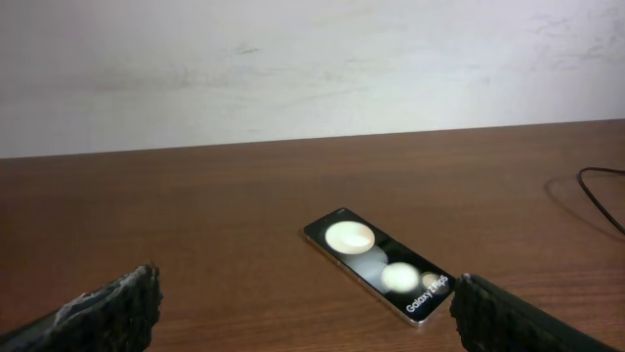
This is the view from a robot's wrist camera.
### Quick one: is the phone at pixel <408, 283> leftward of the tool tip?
Nope.

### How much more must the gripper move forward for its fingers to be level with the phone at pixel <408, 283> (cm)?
Close to 16.0 cm.

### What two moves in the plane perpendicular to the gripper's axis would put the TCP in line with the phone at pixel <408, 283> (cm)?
Move the gripper 9.3 cm to the right and 15.5 cm down.

